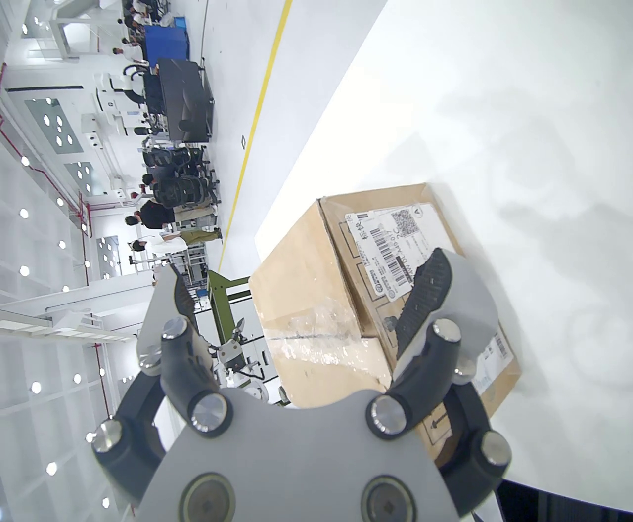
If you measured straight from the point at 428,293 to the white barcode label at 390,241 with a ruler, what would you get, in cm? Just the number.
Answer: 13.4
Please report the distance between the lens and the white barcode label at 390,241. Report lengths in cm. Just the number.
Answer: 21.5
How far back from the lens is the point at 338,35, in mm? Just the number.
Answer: 1189
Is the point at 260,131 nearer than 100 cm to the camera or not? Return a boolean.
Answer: false
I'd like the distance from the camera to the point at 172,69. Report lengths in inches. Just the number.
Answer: 112.6
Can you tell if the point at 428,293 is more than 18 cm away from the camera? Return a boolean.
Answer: false
